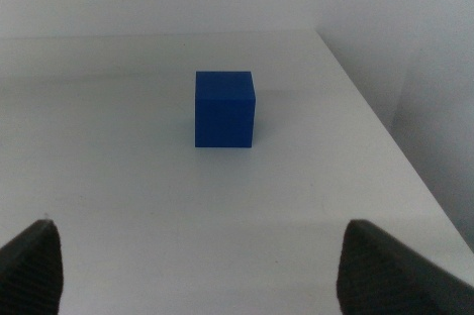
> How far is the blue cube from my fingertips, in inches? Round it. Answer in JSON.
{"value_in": 10}
